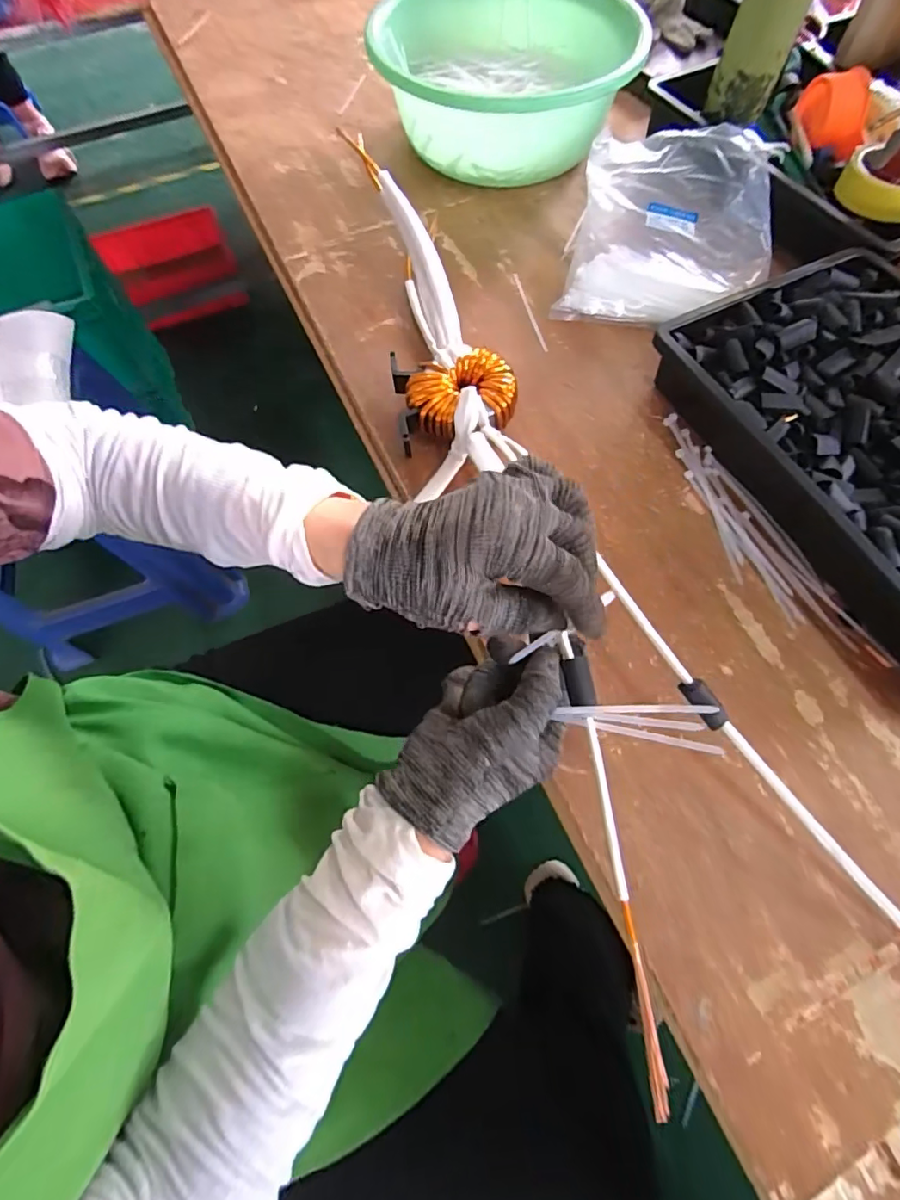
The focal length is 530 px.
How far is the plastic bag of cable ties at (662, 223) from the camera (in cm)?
55.5
